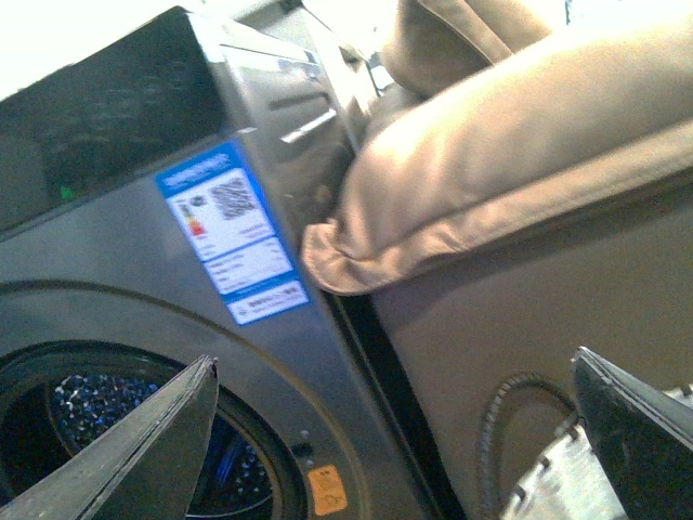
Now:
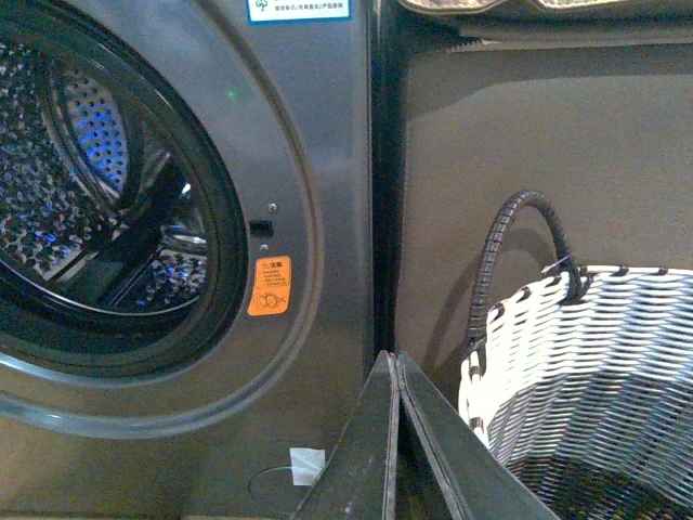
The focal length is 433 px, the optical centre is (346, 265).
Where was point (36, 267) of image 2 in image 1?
hidden
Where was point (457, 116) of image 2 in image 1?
[428, 323]
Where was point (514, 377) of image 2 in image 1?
out of view
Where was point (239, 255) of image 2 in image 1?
[293, 470]
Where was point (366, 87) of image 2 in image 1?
[342, 333]
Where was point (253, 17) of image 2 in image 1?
[240, 322]
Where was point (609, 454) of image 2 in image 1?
out of view
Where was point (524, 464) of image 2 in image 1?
out of view
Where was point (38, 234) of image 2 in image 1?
hidden
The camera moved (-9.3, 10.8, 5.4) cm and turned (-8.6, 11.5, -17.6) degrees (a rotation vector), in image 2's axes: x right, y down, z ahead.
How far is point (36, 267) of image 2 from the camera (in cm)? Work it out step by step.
In image 1: hidden, so can't triangulate
Estimated depth ≈ 66.3 cm
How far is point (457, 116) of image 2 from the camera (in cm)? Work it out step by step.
In image 1: (428, 323)
Lens distortion: small
Corrected for the turn = (428, 323) rotated by (8.6, -11.5, 17.6) degrees = (330, 266)
Parallax in y = 266 − 116 = 150 px
Pixels from centre = 266 − 265 = 1 px
Depth = (focal length × move down − pixels from centre × move ahead) / parallax = (433 × 10.8 − 1 × 5.4) / 150 = (4676.4 − 5.4) / 150 = 4671 / 150 = 31.1 cm
